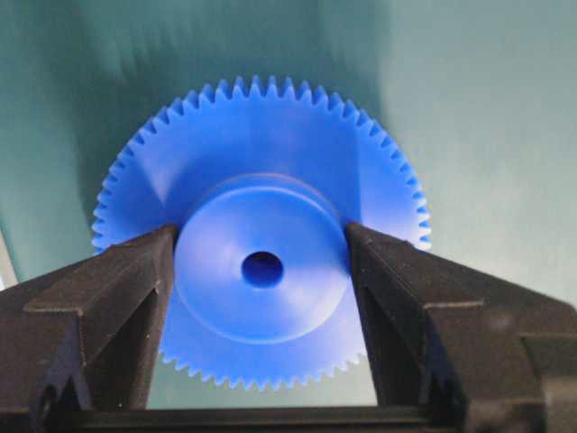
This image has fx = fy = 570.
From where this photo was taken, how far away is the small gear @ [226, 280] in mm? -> 164 mm
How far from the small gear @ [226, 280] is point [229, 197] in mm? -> 25 mm
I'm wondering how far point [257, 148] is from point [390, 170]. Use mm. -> 39 mm
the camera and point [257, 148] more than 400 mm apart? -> no
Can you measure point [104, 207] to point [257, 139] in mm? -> 51 mm
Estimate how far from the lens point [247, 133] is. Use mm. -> 161 mm
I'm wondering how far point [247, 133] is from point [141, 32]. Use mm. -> 45 mm
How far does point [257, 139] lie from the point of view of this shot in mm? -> 162 mm
